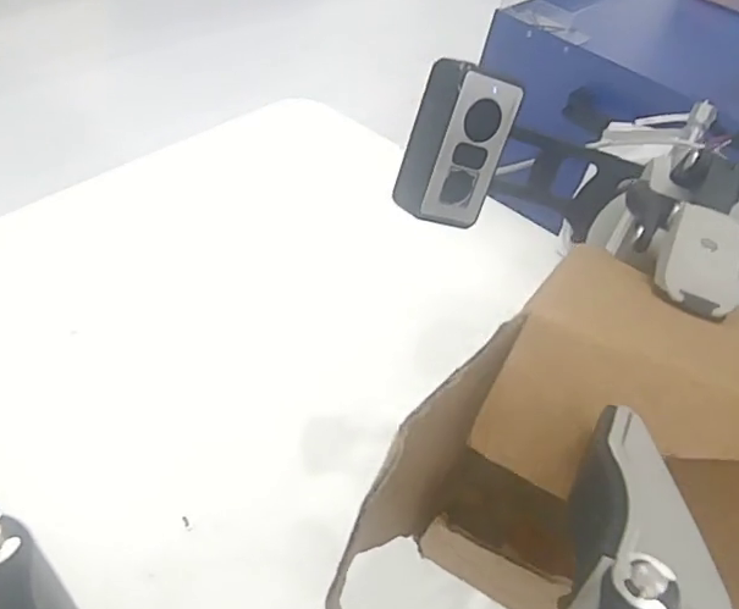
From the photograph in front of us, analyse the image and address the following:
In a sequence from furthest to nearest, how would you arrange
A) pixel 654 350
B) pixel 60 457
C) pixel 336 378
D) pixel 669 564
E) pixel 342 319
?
pixel 342 319
pixel 336 378
pixel 60 457
pixel 654 350
pixel 669 564

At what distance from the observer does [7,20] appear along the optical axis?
7.804 feet

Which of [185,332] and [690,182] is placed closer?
[690,182]

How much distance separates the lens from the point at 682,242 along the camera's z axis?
18.7 cm

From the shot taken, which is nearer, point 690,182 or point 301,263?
point 690,182

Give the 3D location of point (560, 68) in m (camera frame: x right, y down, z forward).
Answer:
(0.215, -0.265, 0.716)

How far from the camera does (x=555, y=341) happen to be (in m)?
0.147

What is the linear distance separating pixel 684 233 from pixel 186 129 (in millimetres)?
2012

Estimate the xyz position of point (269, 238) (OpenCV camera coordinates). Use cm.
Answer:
(-10.5, -6.8, 61.8)

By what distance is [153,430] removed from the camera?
43.5 cm

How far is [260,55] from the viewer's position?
2.443 meters

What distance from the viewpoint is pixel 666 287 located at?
17.2cm

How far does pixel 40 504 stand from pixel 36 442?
54 mm

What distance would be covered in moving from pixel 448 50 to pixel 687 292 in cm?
278.4

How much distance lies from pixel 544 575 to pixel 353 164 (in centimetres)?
63.4

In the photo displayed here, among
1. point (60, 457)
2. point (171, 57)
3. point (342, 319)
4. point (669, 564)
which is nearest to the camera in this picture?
point (669, 564)

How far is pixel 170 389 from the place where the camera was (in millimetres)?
465

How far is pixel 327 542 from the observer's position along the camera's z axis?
39.3 cm

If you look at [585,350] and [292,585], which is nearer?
[585,350]

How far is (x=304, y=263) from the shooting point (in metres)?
0.600

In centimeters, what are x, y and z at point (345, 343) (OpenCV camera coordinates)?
(-2.2, 3.5, 53.2)

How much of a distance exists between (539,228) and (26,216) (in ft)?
1.831

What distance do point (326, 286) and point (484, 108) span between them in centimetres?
33.7
